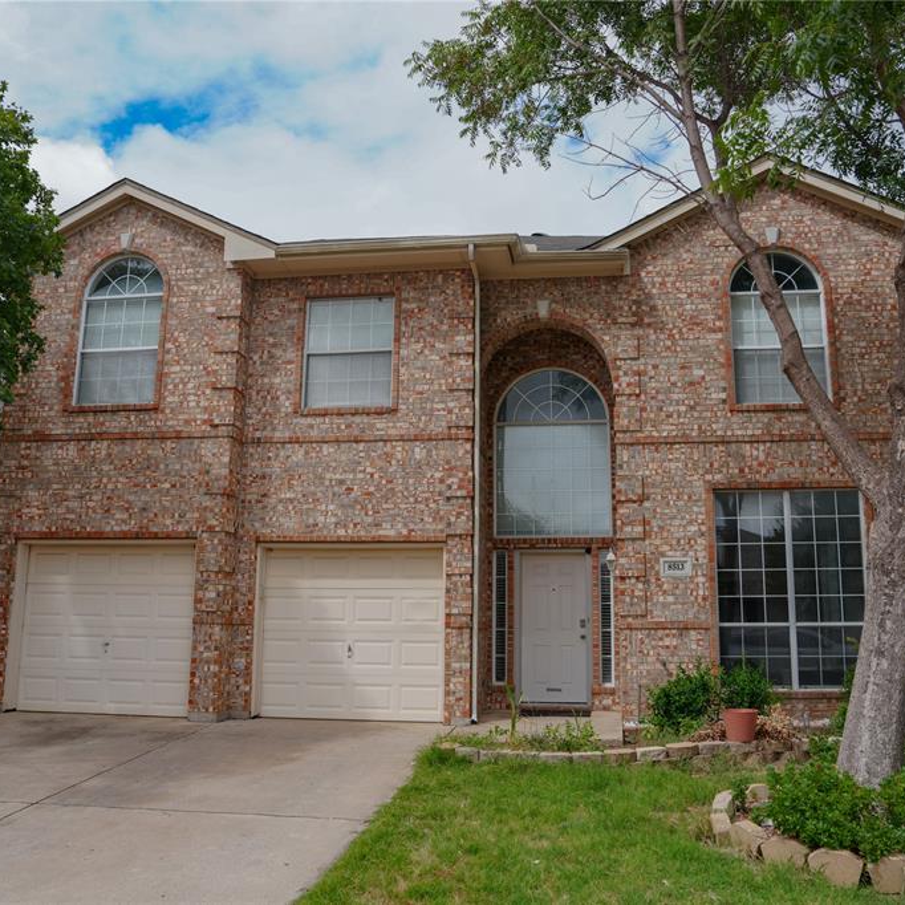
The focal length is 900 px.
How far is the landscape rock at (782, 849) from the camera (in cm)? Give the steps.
Endpoints: (760, 846), (808, 855)
Actual size ≈ 32.5 cm
Apparent size = √((808 − 760)² + (855 − 846)²) = 49 px
Depth = focal length × actual size ÷ apparent size = 900 × 32.5 ÷ 49 = 596.9 cm
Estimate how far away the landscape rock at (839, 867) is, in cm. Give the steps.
Endpoints: (807, 858), (862, 874)
Actual size ≈ 36.9 cm
Apparent size = √((862 − 807)² + (874 − 858)²) = 57 px
Depth = focal length × actual size ÷ apparent size = 900 × 36.9 ÷ 57 = 582.6 cm
